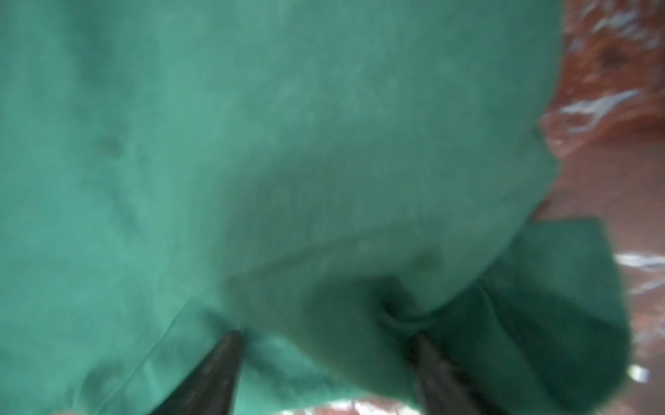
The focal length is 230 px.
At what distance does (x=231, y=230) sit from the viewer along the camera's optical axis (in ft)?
0.301

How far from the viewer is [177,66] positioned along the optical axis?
8.0 cm

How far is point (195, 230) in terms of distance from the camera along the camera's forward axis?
0.307 ft

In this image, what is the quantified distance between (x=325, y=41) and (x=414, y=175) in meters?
0.050

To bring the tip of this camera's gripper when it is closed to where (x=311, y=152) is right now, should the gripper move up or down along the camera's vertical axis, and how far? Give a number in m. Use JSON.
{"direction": "up", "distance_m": 0.069}

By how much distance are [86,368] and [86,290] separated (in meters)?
0.041

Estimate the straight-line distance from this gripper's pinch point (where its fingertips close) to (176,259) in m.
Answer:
0.067

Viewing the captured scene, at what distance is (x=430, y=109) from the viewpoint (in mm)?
77

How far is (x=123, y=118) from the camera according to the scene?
8.6cm

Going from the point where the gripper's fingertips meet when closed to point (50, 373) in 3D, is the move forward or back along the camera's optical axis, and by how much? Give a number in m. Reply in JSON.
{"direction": "forward", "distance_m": 0.024}

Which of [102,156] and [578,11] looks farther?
[102,156]

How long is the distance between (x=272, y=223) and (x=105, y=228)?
72 mm

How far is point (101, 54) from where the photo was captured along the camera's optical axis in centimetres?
8.3

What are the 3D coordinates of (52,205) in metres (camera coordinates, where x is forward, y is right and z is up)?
(0.097, -0.113, 0.001)

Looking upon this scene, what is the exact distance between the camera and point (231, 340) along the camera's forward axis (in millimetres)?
85

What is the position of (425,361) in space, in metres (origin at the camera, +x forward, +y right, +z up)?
(0.078, 0.034, -0.048)

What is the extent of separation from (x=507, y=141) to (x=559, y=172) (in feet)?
0.069

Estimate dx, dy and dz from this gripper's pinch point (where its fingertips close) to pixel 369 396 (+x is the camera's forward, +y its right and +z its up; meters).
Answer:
(0.016, 0.022, -0.033)

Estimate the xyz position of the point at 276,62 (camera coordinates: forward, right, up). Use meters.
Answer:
(0.078, -0.016, 0.045)

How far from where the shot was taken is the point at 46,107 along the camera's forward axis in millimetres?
89

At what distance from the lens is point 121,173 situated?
9.2 cm

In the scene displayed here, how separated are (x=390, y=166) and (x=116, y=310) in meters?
0.132

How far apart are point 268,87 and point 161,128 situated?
0.140 feet
